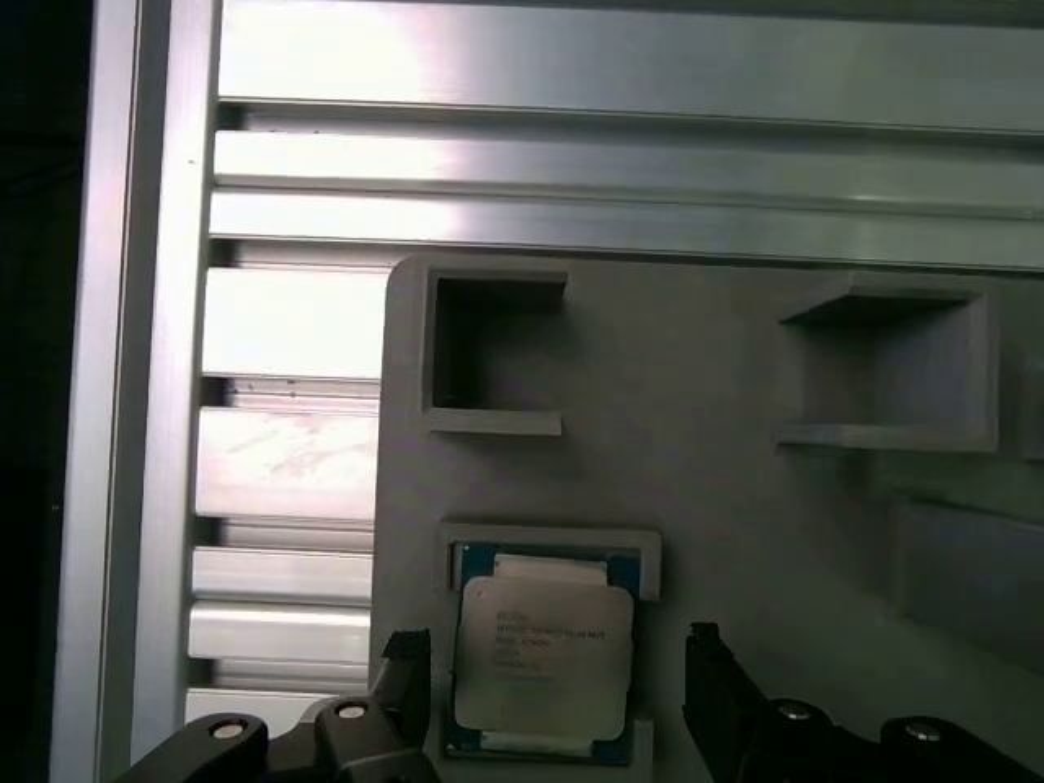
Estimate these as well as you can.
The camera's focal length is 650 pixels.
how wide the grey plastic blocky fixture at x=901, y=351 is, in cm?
roughly 4.7 cm
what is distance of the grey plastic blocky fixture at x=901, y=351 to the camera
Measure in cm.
It's roughly 16.3 cm from the lens.
